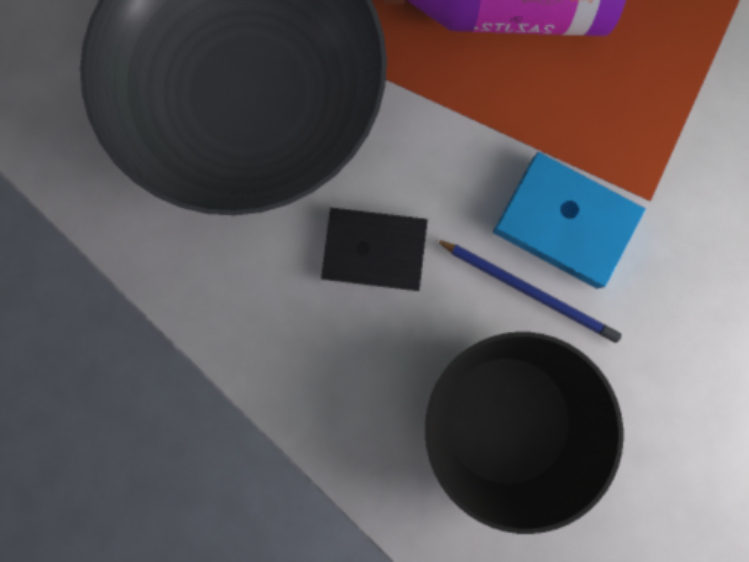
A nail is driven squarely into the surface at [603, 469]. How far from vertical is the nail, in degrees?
80 degrees

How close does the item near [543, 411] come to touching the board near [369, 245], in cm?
5.1 cm

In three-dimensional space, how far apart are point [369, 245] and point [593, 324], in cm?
15.1 cm

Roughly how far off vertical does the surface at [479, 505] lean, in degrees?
14 degrees

